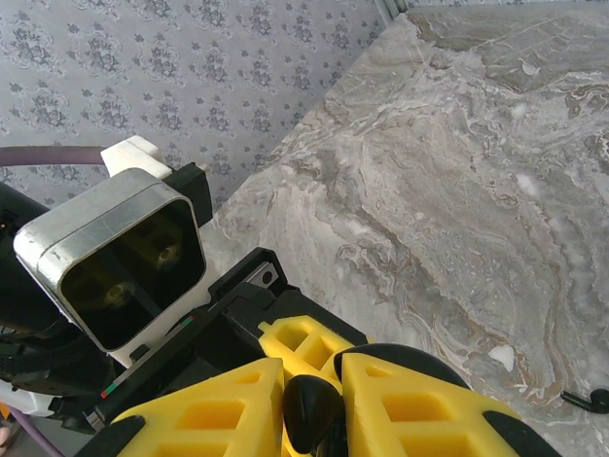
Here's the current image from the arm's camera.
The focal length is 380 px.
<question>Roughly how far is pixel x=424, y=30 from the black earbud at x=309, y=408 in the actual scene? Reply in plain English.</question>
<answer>The straight-line distance between pixel x=424, y=30 and the black earbud at x=309, y=408 is 71.1 centimetres.</answer>
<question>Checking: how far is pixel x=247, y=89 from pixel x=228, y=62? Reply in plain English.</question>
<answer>distance from pixel x=247, y=89 to pixel x=228, y=62 is roughly 5.8 centimetres</answer>
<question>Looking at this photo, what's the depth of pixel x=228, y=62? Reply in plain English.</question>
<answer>The camera sees pixel x=228, y=62 at a depth of 66.4 centimetres.</answer>
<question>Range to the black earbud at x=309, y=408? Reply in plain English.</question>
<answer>The scene depth at the black earbud at x=309, y=408 is 8.4 centimetres.</answer>
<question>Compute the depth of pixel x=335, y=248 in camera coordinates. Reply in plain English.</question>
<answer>Along the camera's viewing axis, pixel x=335, y=248 is 49.1 centimetres out.</answer>
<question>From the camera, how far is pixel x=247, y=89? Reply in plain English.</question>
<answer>Pixel x=247, y=89 is at a depth of 70.2 centimetres.</answer>
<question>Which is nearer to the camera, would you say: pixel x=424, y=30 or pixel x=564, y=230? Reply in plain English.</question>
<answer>In the comparison between pixel x=424, y=30 and pixel x=564, y=230, the closer to the camera is pixel x=564, y=230.</answer>
